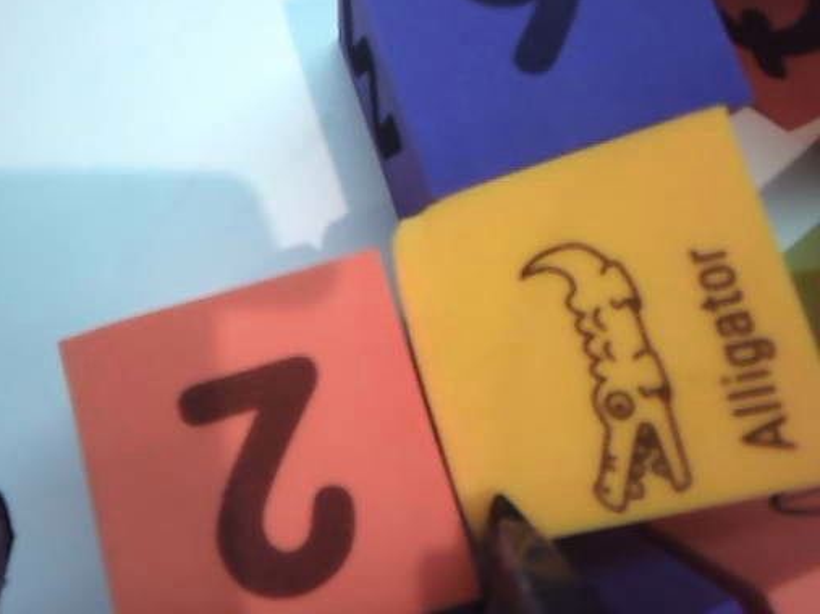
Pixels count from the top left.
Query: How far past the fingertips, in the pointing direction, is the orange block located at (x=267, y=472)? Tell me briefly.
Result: The axial distance from the jaws to the orange block located at (x=267, y=472) is 0.010 m.
